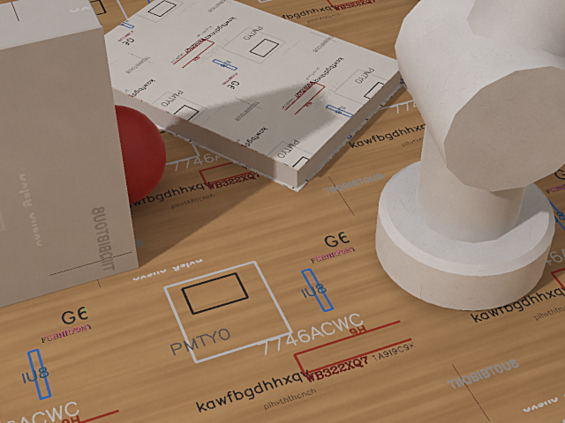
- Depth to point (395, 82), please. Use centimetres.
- Roughly 65.6 cm.
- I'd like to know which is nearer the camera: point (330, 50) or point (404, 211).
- Point (404, 211).
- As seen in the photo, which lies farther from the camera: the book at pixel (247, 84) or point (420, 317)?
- The book at pixel (247, 84).
